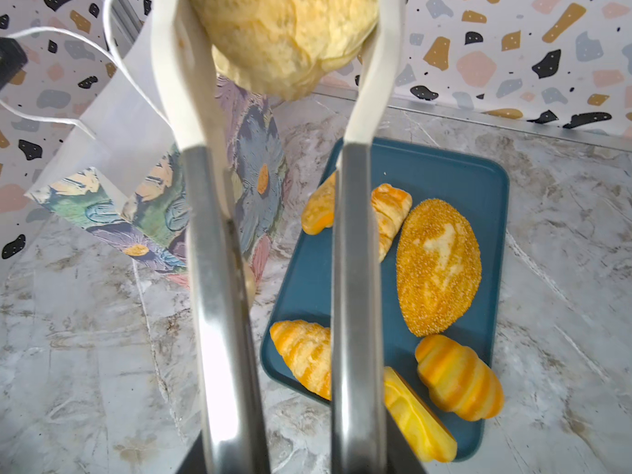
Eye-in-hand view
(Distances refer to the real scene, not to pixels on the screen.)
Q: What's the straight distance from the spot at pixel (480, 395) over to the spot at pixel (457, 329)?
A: 8.4 cm
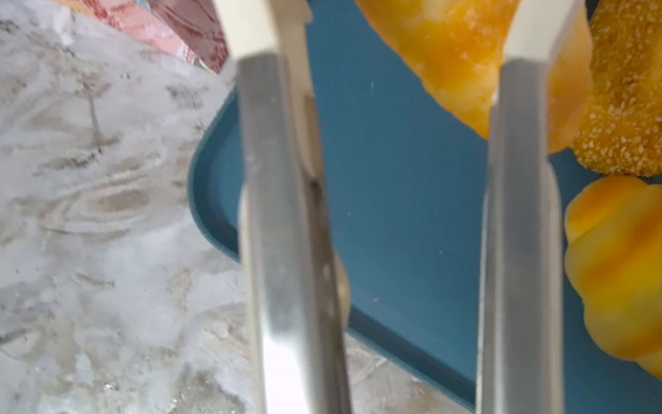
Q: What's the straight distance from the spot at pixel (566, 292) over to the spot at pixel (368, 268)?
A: 9.2 cm
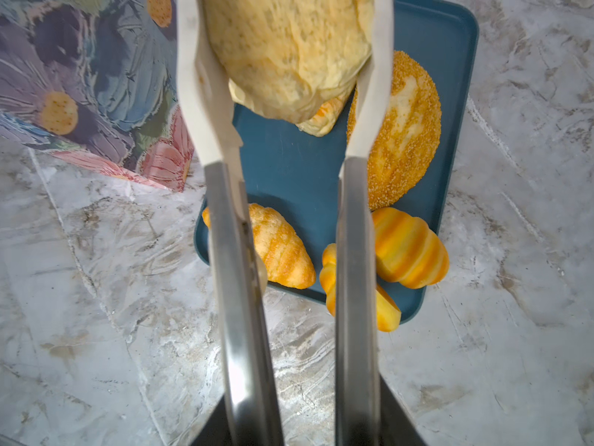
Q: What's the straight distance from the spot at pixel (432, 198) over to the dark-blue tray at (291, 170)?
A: 17.1 cm
